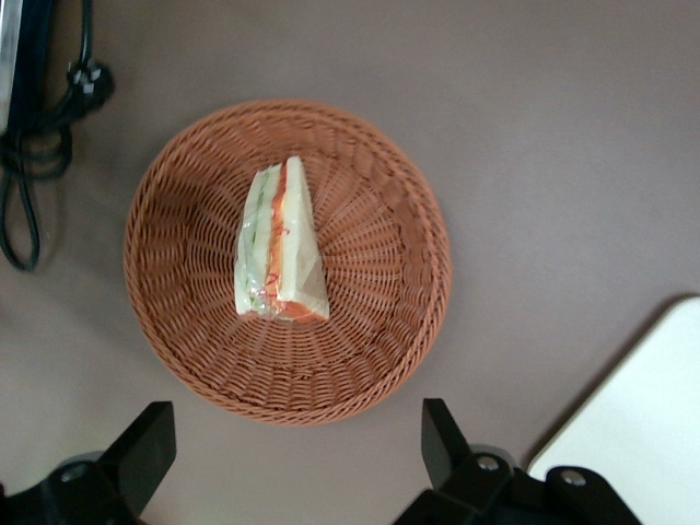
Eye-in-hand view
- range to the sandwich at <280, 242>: 12.7 inches
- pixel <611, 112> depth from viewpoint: 14.7 inches
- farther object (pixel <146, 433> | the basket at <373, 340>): the basket at <373, 340>
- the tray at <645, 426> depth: 16.7 inches
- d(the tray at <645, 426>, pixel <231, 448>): 17.2 inches
